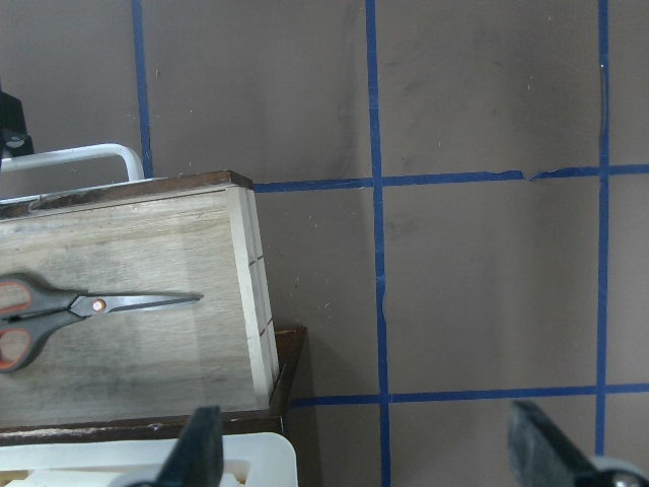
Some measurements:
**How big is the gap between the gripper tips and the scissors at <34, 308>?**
0.320m.

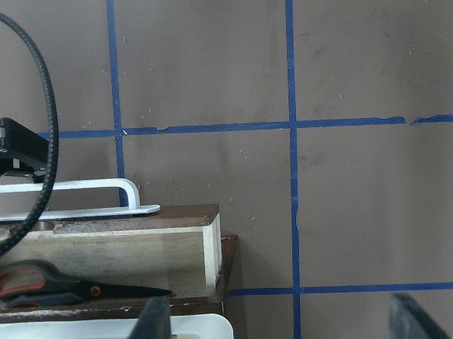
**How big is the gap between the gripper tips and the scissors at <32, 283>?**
0.344m.

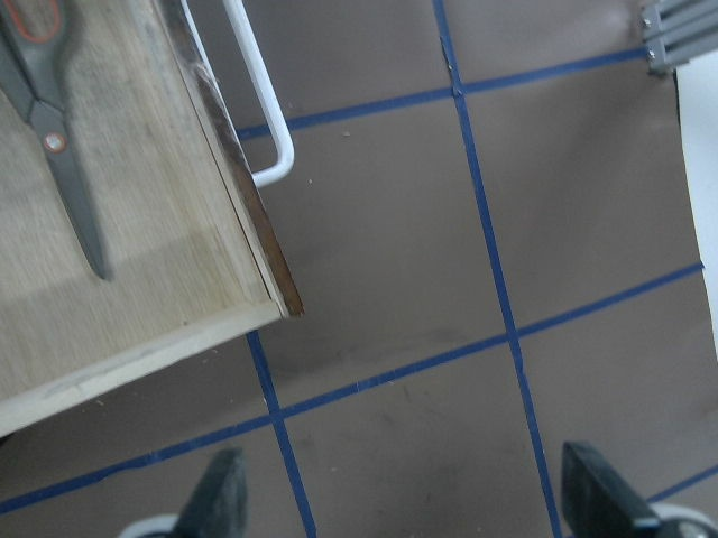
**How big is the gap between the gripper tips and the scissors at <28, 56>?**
0.281m.

